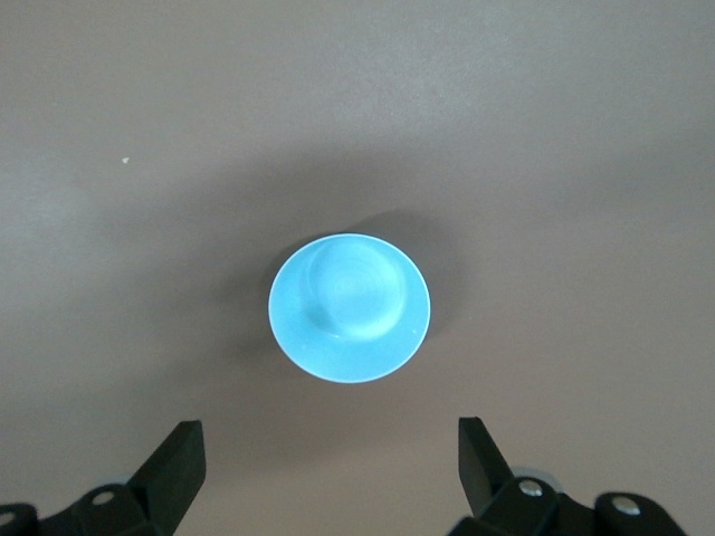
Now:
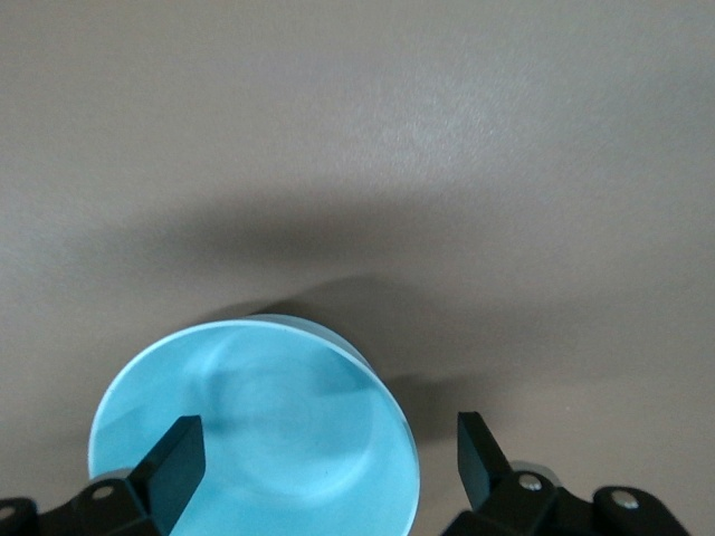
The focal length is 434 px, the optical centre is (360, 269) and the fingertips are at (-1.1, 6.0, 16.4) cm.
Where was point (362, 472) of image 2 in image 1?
[400, 318]
